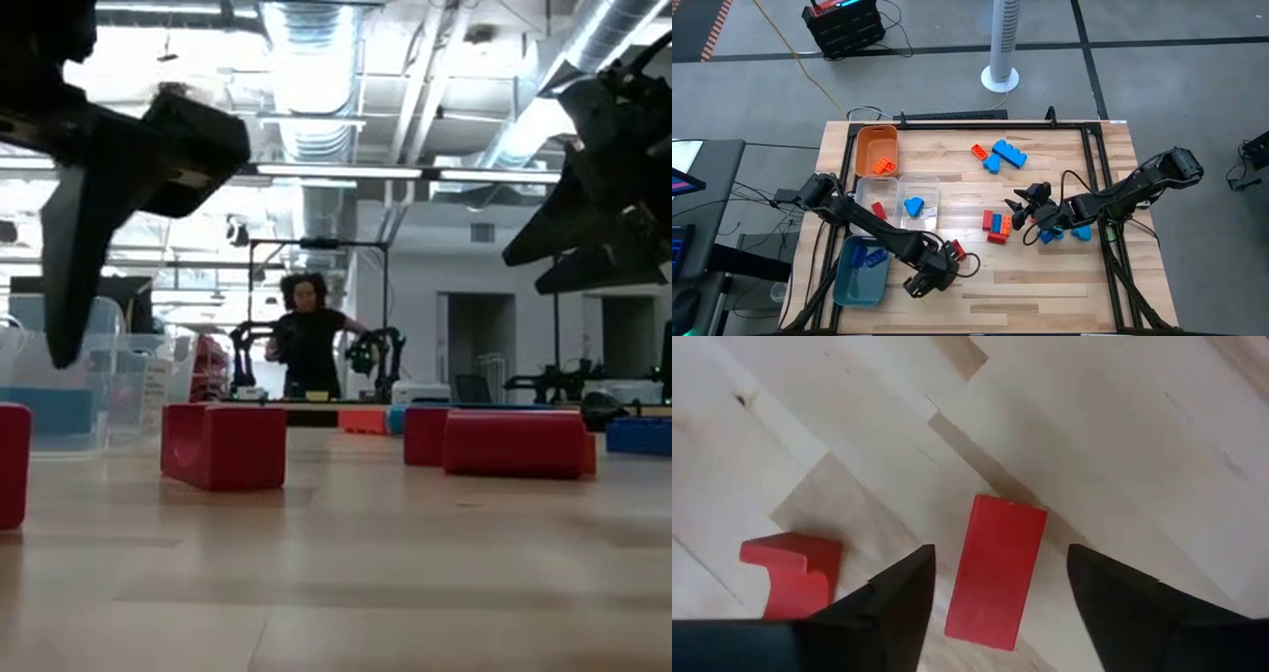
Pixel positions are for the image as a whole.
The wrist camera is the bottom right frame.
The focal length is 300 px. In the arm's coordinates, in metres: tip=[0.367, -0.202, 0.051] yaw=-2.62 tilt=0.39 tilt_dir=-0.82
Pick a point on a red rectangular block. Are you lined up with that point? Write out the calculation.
Red rectangular block: at (997, 570)
Spot straight below the gripper: (1001, 554)
Error right in the picture ~ -0.002 m
Error up in the picture ~ -0.007 m
Picture right, in the arm's axes = (cos(yaw), sin(yaw)) = (cos(-2.62), sin(-2.62)) = (-0.867, -0.498)
Picture up, in the arm's axes = (-sin(yaw), cos(yaw)) = (0.498, -0.867)
Move = error right * picture right + error up * picture up = -0.002 * (-0.867, -0.498) + (-0.007) * (0.498, -0.867) = (-0.002, 0.007) m
Target = tip + move = (0.367, -0.202) + (-0.002, 0.007) = (0.365, -0.195) m
Distance to move = sqrt((-0.002)**2 + 0.007**2) = 0.007 m
Lined up (within 0.02 m)? 0.007 < 0.02, so yes
